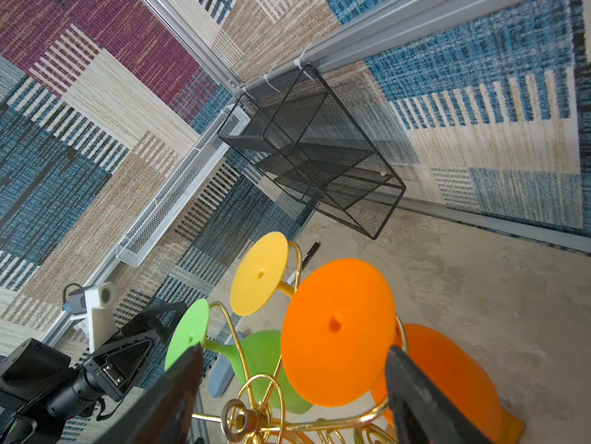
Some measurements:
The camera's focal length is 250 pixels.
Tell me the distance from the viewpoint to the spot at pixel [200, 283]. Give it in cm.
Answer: 78.5 centimeters.
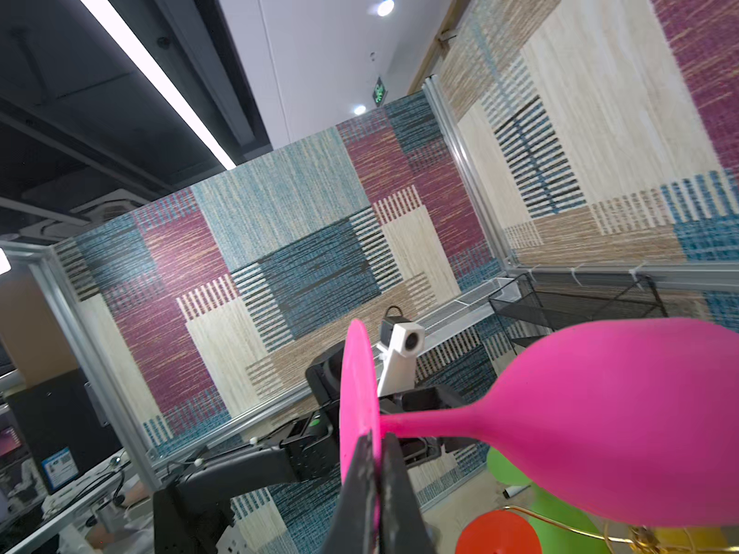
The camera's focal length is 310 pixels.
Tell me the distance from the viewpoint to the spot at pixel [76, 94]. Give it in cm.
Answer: 263.2 centimeters.
